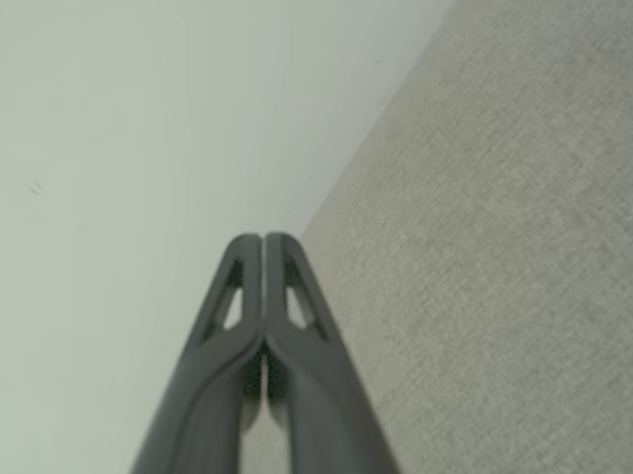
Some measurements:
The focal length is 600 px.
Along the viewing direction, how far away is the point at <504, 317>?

234 mm

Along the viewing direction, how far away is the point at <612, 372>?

189 mm

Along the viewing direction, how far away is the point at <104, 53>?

595 mm

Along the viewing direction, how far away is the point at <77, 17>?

572 mm

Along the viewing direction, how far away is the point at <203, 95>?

633 mm

